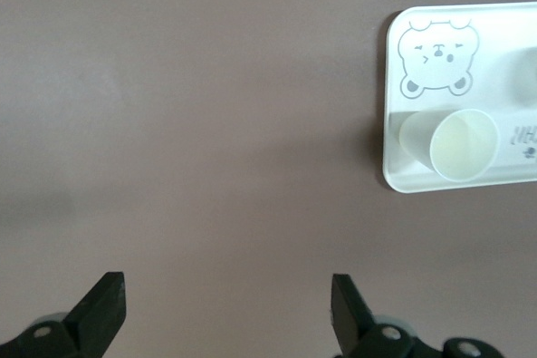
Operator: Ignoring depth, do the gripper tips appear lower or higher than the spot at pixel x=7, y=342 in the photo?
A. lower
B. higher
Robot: B.
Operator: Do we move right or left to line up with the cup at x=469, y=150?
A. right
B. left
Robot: A.
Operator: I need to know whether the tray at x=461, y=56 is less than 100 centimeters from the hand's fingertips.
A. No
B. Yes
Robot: B.
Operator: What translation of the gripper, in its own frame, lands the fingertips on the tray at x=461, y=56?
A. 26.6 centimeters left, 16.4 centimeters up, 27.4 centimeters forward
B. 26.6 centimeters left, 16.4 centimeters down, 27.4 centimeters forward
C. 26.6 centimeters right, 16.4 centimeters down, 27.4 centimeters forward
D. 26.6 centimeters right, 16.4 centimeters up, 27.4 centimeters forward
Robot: D.
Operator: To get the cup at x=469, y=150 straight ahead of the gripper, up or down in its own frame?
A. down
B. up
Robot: B.
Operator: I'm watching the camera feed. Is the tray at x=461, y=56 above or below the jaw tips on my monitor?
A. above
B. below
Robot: A.
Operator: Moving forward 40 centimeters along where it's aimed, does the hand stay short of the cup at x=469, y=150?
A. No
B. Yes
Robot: A.
